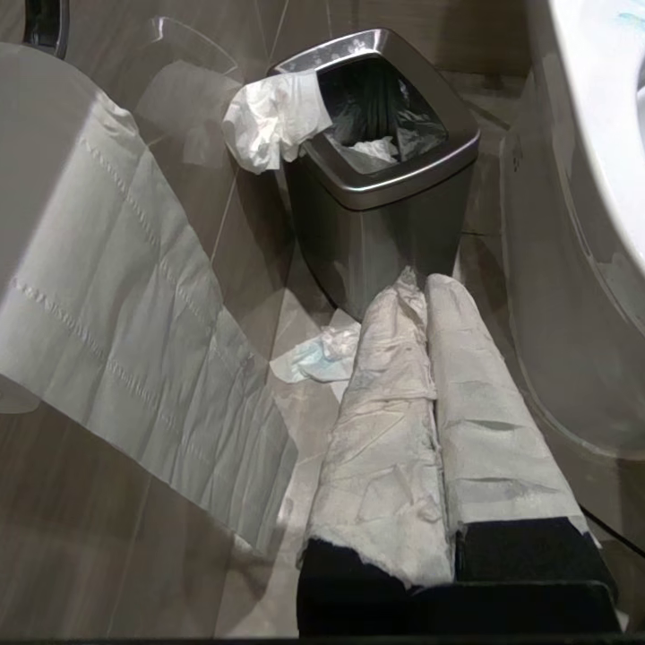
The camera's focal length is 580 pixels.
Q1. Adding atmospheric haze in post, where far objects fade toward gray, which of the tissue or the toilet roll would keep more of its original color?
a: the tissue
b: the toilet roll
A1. b: the toilet roll

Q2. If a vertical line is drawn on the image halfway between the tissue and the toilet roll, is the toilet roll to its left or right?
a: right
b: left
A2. b: left

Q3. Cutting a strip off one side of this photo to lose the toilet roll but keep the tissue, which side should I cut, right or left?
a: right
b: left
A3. b: left

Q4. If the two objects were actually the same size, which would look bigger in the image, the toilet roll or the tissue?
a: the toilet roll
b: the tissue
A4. a: the toilet roll

